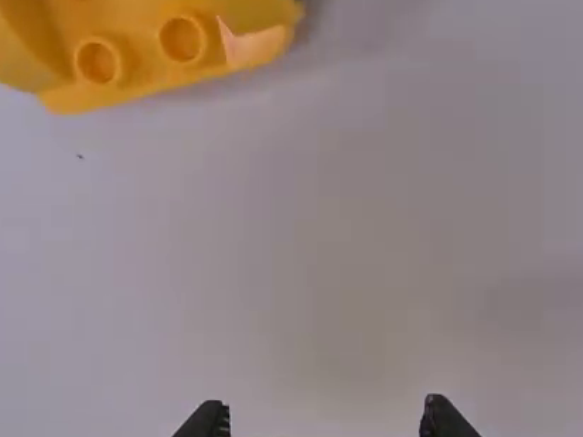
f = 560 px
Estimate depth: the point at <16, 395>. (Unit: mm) 169 millimeters
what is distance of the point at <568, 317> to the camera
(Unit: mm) 128 millimeters
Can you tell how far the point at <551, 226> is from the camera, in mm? 120 millimeters
